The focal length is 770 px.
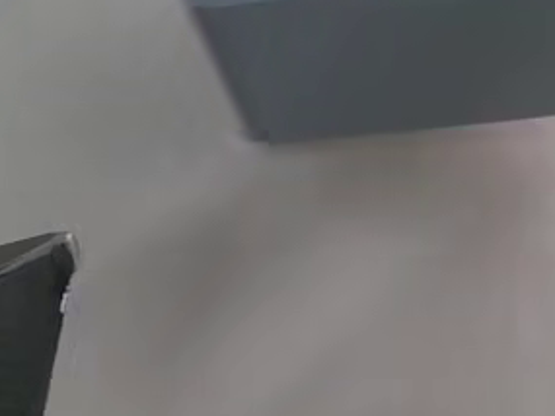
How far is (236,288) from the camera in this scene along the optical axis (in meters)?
0.159

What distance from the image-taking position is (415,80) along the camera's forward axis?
4.89 inches

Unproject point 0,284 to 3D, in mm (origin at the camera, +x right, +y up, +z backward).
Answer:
(-28, -8, -77)

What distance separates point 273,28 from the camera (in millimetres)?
113

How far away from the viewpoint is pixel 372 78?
0.407ft

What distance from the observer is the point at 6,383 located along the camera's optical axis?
0.250 feet

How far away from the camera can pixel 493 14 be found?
11.0cm

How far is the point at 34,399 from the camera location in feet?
0.278

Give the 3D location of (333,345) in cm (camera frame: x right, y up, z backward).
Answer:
(1.1, -2.7, -15.1)

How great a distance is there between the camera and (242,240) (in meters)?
0.163

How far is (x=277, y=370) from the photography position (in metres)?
0.151
